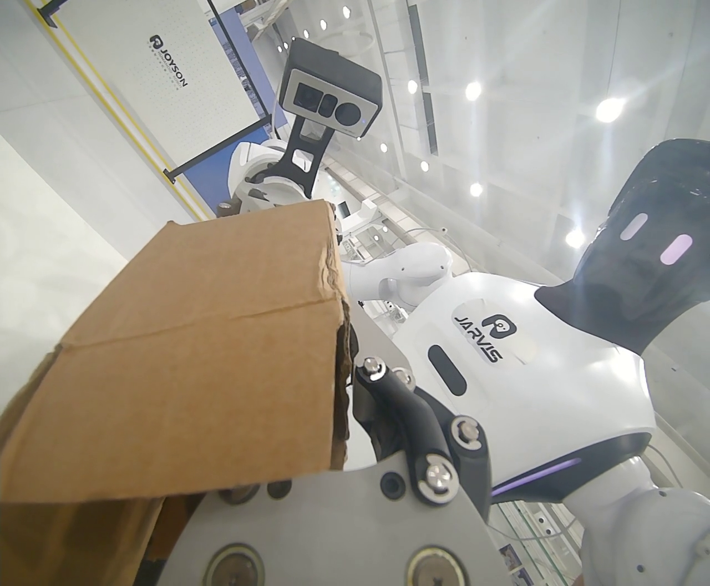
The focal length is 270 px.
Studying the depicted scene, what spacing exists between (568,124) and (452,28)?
2242 millimetres

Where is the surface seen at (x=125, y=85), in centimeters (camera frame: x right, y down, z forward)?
(-174.7, -172.5, 198.2)

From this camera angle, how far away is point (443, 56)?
4.04 metres

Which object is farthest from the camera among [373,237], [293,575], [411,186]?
[373,237]

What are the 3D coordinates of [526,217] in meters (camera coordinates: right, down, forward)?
(3.081, -1.317, 4.244)

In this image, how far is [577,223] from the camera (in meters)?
3.64

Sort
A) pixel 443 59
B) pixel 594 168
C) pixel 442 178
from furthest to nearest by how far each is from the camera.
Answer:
pixel 442 178 > pixel 443 59 > pixel 594 168

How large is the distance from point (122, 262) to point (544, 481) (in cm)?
77.5

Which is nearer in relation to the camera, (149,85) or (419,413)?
(419,413)

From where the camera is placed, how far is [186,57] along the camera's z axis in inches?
77.80

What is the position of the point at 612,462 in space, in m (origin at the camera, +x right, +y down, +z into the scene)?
(0.267, 0.161, 0.233)

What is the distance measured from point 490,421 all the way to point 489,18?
17.170ft

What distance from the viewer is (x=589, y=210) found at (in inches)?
135.44

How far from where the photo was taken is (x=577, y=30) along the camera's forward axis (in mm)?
2582

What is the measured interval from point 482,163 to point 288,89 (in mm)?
5423

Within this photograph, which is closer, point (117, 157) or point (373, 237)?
point (117, 157)

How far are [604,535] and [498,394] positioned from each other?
0.17m

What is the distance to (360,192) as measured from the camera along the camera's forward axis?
714.8 centimetres

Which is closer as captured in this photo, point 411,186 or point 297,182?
point 297,182

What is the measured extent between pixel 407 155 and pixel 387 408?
21.993ft

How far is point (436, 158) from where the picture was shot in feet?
17.09

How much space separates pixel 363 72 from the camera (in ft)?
0.57

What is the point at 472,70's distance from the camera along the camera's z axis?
3789mm
